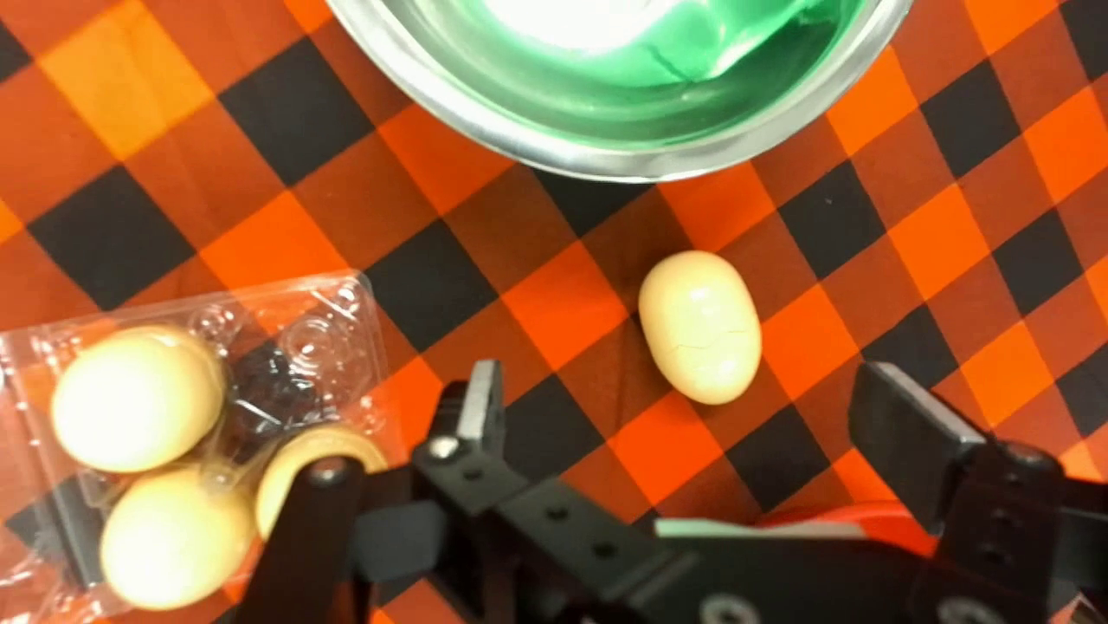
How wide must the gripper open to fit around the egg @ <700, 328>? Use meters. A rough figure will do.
About 0.04 m.
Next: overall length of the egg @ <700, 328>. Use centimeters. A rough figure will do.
Estimated 6 cm.
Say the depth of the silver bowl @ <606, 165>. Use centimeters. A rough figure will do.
Estimated at 19 cm.
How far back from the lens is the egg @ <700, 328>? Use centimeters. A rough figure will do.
Roughly 24 cm.
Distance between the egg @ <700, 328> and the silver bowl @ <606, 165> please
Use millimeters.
79 mm or so.
